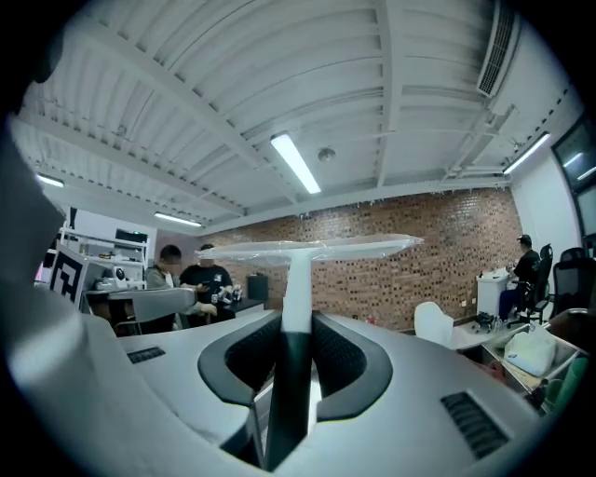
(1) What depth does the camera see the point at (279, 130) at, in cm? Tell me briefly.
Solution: The estimated depth of the point at (279, 130) from the camera is 173.6 cm.
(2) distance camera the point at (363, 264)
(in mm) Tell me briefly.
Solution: The distance between the lens and the point at (363, 264) is 2779 mm.
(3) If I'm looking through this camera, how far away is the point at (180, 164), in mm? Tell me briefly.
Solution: The point at (180, 164) appears at a camera distance of 2067 mm.
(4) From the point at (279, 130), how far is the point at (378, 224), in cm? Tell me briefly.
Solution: The point at (279, 130) and the point at (378, 224) sit about 259.6 cm from each other.
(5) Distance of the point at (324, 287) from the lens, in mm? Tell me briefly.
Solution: The distance from the camera to the point at (324, 287) is 3031 mm.
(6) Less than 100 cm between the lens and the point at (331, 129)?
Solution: No
